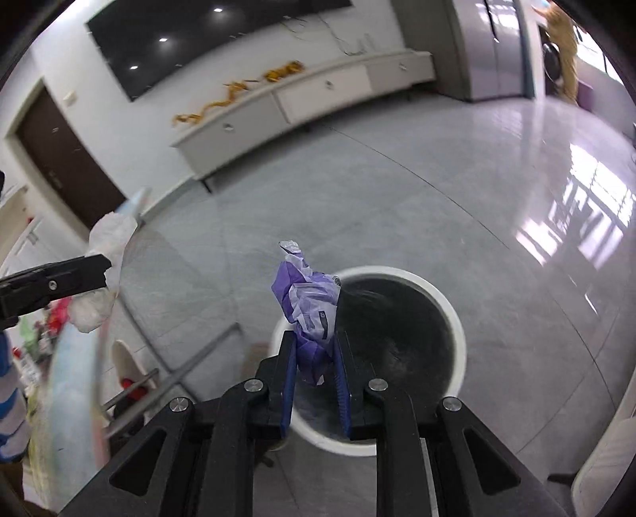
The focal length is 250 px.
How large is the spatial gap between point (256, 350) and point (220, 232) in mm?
642

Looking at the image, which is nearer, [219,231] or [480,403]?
[480,403]

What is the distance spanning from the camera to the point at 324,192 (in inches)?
36.64

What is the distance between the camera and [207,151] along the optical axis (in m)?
1.149

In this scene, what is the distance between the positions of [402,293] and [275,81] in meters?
1.434

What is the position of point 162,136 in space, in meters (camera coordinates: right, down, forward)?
(-0.987, -0.910, 1.169)

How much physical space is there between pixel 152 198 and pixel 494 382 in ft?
6.780

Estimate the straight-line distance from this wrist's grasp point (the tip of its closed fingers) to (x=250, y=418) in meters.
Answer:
0.069

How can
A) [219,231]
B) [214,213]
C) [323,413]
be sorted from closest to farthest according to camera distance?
1. [323,413]
2. [219,231]
3. [214,213]

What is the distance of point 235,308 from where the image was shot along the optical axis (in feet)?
2.422

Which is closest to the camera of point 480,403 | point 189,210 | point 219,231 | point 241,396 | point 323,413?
point 241,396

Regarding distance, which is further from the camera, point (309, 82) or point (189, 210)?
point (189, 210)

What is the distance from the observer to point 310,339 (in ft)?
0.365

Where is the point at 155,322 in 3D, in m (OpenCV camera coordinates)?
(-0.657, 0.189, 0.845)

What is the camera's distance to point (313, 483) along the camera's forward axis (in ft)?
1.268

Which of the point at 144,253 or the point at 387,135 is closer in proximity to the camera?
the point at 387,135

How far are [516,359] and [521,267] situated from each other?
0.856 feet

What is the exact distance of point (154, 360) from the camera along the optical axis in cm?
72.0

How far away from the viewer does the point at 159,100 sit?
980mm

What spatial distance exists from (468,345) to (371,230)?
0.441m

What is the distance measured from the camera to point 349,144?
1118mm

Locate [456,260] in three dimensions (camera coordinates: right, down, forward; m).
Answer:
(0.381, -0.043, 0.577)

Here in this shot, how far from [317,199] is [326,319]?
0.865 meters

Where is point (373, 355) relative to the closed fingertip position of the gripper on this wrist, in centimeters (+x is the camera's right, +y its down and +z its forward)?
(11.1, 11.2, 30.9)

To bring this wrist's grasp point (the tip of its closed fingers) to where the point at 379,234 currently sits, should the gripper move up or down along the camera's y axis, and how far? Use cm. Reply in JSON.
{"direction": "up", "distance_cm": 16.4}

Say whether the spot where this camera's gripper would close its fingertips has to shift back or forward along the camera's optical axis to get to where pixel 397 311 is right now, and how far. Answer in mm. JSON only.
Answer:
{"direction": "forward", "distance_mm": 239}

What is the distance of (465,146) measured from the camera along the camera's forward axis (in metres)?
0.845
